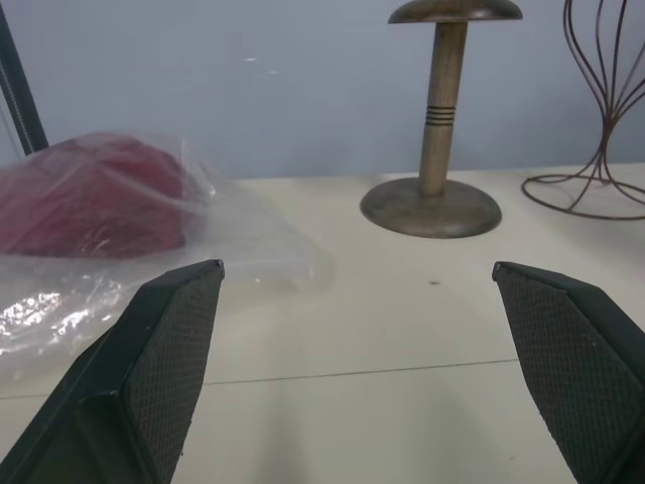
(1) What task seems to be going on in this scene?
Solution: The gripper is open over the table with nothing held, so it may be about to pick something up, but the exact task isn't clear.
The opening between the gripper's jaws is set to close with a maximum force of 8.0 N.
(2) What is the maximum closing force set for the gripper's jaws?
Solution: The maximum closing force is set to 8.0 N.
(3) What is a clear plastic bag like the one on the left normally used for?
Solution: It is normally used to hold, carry or protect items.
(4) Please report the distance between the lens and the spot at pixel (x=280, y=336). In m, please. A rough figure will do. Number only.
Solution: 0.29
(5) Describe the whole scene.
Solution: An open gripper with two dark, textured jaws faces a pale tabletop. On the table are a red item in clear plastic, a wooden stand with a round base and a domed top, and a brown wire stand. A plain bluish-grey surface is behind them.
